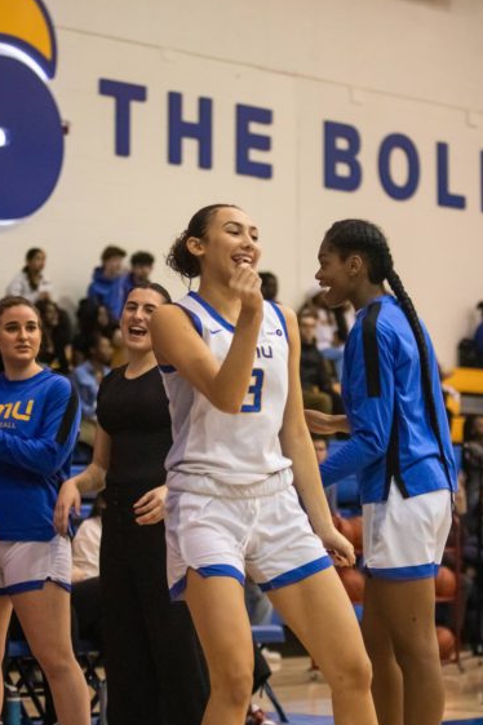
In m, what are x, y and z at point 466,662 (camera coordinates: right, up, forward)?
(1.92, -2.55, 10.94)

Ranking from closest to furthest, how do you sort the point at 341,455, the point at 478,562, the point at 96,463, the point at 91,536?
the point at 341,455
the point at 96,463
the point at 91,536
the point at 478,562

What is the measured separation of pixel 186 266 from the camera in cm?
394

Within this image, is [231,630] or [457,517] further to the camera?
[457,517]

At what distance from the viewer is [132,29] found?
1415 cm

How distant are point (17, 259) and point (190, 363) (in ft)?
32.6

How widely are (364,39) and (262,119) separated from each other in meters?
1.99

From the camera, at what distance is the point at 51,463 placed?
4.91 meters

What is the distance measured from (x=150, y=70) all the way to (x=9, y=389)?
31.9ft

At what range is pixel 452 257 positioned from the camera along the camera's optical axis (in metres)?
16.5

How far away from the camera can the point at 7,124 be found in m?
13.1

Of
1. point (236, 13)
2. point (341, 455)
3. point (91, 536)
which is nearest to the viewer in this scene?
point (341, 455)

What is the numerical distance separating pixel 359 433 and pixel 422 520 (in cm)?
34

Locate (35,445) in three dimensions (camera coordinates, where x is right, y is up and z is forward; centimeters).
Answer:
(-78, -31, 487)

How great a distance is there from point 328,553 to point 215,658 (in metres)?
0.62

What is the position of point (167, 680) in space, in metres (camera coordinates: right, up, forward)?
(-0.26, -1.10, 4.45)

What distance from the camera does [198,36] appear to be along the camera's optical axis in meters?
14.6

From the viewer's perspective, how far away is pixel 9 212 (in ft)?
42.7

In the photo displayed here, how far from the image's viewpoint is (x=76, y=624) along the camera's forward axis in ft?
21.4

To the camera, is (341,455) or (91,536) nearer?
(341,455)

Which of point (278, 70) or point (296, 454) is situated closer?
point (296, 454)

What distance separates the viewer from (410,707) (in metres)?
4.08

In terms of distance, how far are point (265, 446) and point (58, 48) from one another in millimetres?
10849
